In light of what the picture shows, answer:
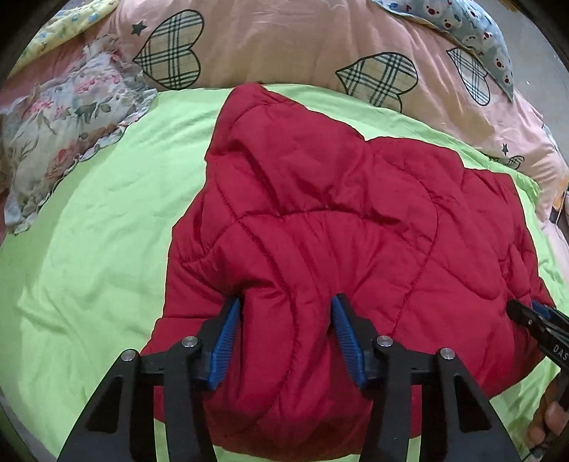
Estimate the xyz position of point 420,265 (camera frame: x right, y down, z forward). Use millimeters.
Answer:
(93, 23, 130)

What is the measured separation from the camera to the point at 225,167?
14.7 centimetres

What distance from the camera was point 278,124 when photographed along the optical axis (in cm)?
16.2

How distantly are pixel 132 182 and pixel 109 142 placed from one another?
0.186 m

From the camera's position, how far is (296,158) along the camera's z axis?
15.3cm

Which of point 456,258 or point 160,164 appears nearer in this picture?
point 456,258

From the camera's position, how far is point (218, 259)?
108 millimetres

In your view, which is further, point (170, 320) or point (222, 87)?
point (222, 87)

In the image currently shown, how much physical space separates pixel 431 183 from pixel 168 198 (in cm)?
30.7

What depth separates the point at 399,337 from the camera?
101 mm

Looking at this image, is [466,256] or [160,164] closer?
[466,256]

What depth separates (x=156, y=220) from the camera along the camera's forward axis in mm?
237

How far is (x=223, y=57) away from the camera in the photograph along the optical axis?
0.354 meters

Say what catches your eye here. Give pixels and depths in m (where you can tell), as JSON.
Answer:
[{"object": "pink quilt", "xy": [303, 42]}, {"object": "red quilted puffer jacket", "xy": [339, 220], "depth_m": 0.141}, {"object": "floral pillow", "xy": [60, 117]}, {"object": "lime-green sheet", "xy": [88, 231]}]

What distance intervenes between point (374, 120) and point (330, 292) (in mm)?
449

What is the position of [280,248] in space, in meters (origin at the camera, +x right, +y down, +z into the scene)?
(-0.002, 0.009, 0.113)

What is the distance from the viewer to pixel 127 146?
325 mm

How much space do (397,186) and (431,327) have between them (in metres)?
0.113
